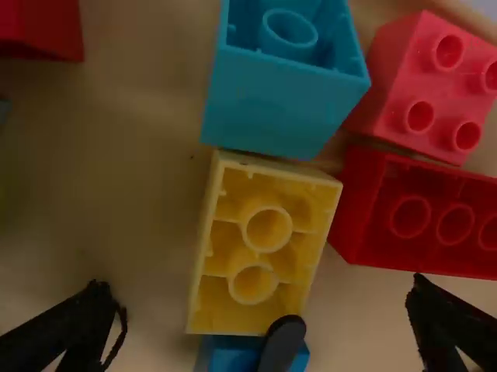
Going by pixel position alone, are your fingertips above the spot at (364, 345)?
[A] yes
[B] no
A
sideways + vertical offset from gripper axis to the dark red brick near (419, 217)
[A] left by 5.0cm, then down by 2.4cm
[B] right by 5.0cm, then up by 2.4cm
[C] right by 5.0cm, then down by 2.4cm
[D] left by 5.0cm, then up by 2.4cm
B
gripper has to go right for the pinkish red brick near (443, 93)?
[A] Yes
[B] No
A
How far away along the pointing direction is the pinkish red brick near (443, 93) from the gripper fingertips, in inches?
0.6in
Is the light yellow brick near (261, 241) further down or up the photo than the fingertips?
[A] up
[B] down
A
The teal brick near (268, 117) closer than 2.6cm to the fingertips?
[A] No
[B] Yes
A
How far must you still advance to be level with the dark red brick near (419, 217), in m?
0.009m
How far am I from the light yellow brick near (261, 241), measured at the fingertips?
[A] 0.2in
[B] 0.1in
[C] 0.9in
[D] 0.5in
C
